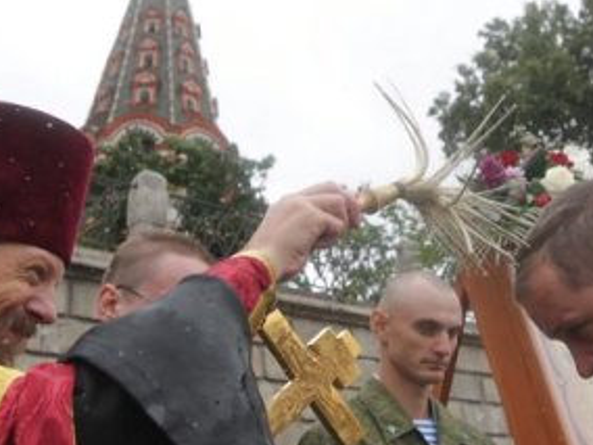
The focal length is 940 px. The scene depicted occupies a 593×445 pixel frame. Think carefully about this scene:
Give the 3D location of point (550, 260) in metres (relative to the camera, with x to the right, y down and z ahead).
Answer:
(0.54, 0.08, 2.05)

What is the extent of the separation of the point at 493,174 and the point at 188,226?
5267mm

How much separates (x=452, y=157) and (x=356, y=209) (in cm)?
93

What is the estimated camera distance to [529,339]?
4.69m

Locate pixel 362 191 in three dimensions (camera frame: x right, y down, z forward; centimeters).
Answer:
(15, -7, 214)

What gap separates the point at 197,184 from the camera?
16453mm

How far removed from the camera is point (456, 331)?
11.9 feet

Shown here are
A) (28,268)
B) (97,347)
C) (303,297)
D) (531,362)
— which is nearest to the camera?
(97,347)

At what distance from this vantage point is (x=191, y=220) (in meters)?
8.96

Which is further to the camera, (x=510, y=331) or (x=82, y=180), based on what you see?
(x=510, y=331)

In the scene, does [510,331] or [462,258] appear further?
[510,331]

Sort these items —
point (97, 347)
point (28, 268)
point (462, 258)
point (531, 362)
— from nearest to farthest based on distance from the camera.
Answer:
point (97, 347) → point (28, 268) → point (462, 258) → point (531, 362)

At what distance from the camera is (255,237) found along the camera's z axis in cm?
176

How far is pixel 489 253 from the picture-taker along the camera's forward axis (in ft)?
10.9

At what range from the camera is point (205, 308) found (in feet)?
4.99

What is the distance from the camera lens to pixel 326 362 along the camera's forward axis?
2.90m

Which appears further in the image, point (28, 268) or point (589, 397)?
point (589, 397)

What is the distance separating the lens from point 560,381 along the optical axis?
4755 mm

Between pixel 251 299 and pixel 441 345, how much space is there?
2.04 metres

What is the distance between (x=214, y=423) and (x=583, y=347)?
98cm

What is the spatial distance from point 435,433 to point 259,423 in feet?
6.98

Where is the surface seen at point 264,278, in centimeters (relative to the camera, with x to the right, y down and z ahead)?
(-6, 10, 168)

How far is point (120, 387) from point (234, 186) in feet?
48.6
